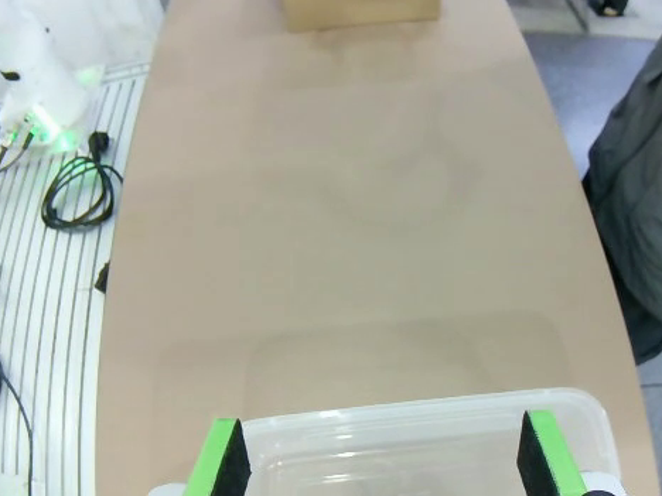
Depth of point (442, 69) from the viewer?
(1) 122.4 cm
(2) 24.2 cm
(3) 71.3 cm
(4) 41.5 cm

(3)

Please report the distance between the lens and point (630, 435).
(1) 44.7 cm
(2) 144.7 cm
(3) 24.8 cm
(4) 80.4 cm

(1)

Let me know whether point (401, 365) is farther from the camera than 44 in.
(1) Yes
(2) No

(2)

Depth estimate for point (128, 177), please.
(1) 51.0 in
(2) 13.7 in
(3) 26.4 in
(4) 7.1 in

(3)

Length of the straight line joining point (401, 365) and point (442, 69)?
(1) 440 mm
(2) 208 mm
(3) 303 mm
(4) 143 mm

(1)

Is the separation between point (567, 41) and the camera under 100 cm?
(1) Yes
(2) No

(2)

